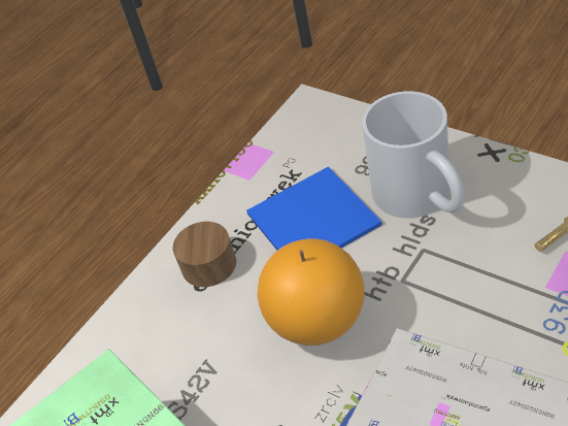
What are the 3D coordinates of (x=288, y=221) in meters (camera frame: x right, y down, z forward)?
(0.003, 0.007, 0.731)

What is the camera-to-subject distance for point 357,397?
24.08 inches

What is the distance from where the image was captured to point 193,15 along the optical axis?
2.353 meters

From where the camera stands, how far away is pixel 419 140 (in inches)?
28.96

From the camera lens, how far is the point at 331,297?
0.601 metres

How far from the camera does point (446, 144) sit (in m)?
0.687

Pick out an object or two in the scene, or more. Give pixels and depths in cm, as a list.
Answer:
- mug [414,166]: 67.4 cm
- tile [314,213]: 73.2 cm
- bolt [558,232]: 66.8 cm

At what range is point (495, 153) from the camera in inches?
29.54

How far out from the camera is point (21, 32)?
2436 mm

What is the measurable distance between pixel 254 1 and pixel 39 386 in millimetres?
1824

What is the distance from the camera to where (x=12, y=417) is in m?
0.651

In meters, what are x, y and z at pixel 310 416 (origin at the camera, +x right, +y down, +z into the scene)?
(0.019, 0.141, 0.608)
